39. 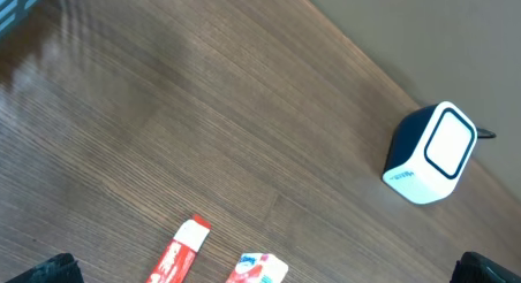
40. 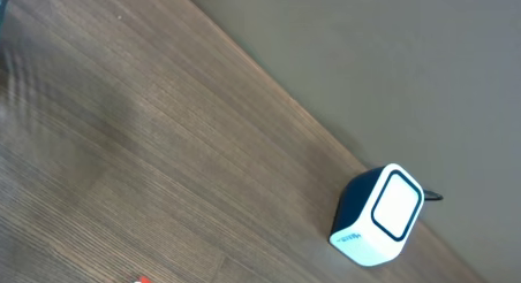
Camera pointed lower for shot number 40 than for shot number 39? no
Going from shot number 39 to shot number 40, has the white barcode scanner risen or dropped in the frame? dropped
